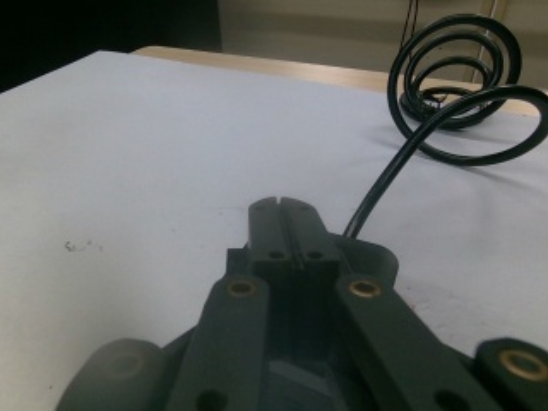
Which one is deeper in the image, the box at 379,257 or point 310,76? Probably point 310,76.
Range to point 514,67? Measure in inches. The depth is 10.9 in.
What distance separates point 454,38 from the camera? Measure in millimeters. It's about 313 mm away.
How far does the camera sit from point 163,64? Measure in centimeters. Looks like 50.7 cm.
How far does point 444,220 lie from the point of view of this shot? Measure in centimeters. Roughly 24.0 cm.
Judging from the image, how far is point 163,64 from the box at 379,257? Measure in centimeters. Looks like 46.7 cm.
